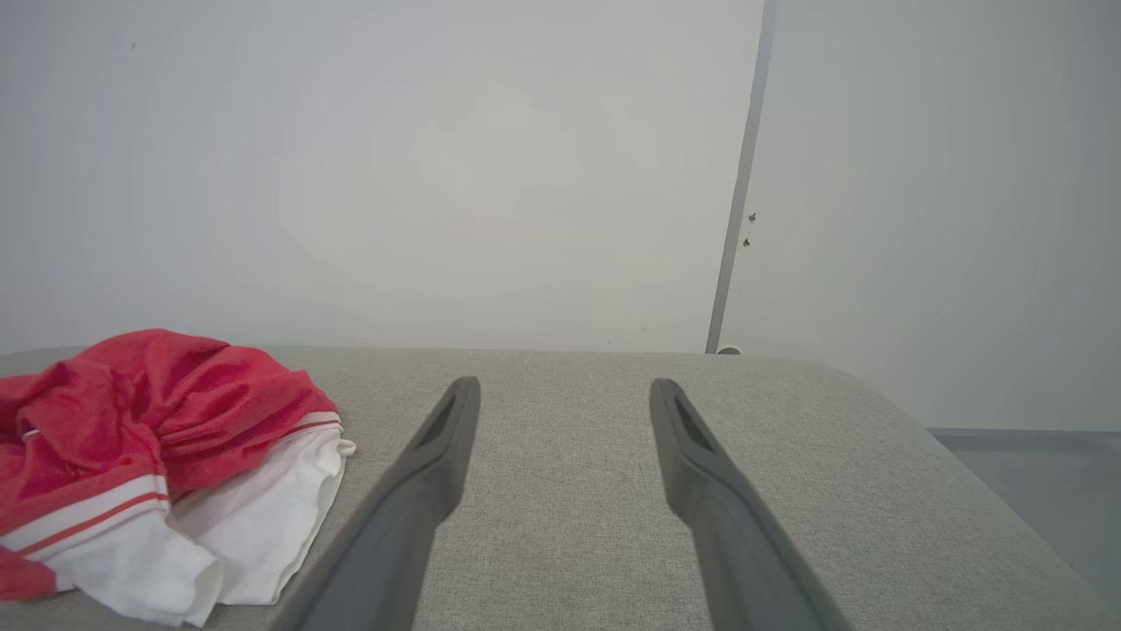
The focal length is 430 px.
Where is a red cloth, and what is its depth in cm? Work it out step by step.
Pixel: (169, 404)
Edge pixels: (133, 333), (173, 494)
Apparent size = sqrt((173 - 133)^2 + (494 - 333)^2) = 166 px
Actual size: about 10.2 cm
Depth = focal length * actual size / apparent size = 430 * 10.2 / 166 = 26.4 cm
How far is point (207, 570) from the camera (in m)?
0.208
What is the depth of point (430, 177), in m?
0.574
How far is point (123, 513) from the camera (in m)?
0.197
